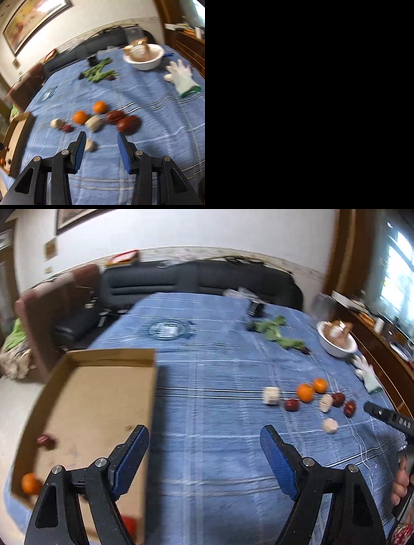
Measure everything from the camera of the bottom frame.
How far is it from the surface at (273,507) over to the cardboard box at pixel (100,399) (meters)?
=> 0.299 m
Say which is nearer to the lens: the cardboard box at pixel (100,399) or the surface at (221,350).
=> the cardboard box at pixel (100,399)
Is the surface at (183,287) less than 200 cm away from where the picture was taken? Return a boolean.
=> true
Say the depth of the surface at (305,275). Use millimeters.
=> 1218 mm
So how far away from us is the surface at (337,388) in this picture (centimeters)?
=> 30.6 cm
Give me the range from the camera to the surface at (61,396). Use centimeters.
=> 22.9 cm
